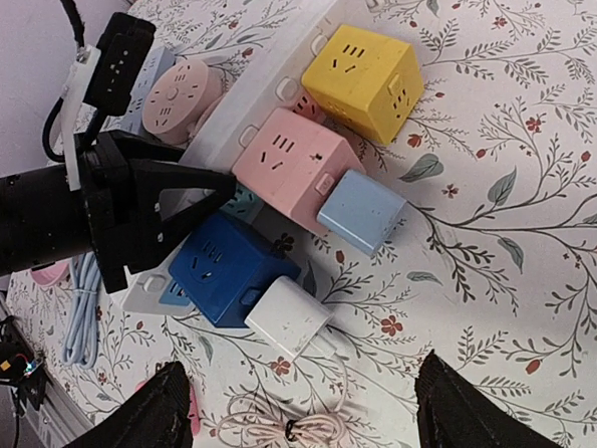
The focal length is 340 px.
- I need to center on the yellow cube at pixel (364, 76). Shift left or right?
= right
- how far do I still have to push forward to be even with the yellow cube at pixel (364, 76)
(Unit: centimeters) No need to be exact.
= 16
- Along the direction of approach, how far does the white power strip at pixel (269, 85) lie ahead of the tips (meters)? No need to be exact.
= 0.17
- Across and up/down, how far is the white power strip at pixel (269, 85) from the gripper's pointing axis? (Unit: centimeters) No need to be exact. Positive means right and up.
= -2, 7
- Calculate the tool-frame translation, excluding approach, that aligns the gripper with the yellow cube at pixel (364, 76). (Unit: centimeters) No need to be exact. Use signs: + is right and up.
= 4, 7
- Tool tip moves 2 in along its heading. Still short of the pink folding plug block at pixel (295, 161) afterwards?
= Yep.
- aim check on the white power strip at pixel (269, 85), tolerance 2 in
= Nope.
